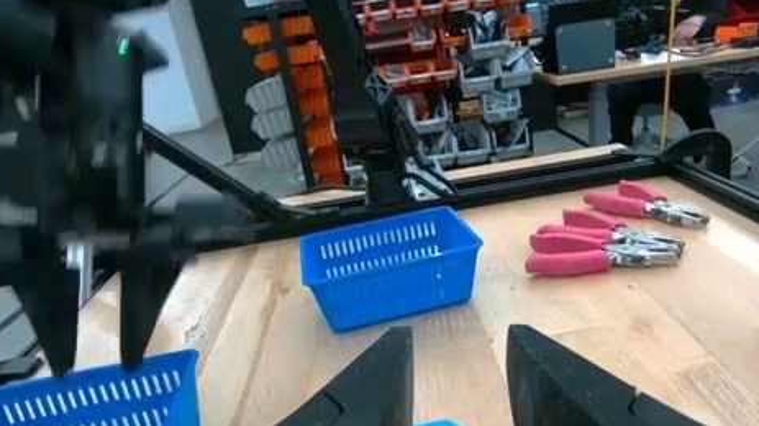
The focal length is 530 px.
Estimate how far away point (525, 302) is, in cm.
45.5
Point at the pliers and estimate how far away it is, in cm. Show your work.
Location: (636, 202)
Endpoints: (595, 193), (703, 211)
Size in pixels = √((703 - 595)² + (211 - 193)²) = 109 px
True size ≈ 11.5 cm
Depth = focal length · true size / size in pixels = 530 · 11.5 / 109 = 55.9 cm
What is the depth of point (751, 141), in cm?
324.3
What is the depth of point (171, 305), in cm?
55.9
